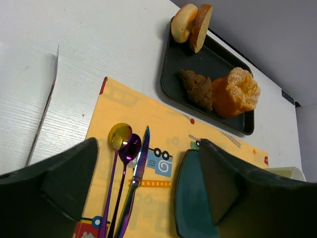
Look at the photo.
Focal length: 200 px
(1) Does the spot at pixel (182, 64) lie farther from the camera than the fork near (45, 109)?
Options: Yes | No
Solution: Yes
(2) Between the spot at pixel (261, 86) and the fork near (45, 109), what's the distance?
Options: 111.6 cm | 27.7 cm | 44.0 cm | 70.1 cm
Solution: 70.1 cm
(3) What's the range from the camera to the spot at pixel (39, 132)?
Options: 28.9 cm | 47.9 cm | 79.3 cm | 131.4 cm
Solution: 28.9 cm
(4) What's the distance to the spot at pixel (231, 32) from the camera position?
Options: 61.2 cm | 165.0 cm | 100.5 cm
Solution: 61.2 cm
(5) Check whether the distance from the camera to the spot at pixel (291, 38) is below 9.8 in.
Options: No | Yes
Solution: No
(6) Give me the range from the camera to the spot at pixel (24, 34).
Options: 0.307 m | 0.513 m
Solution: 0.307 m
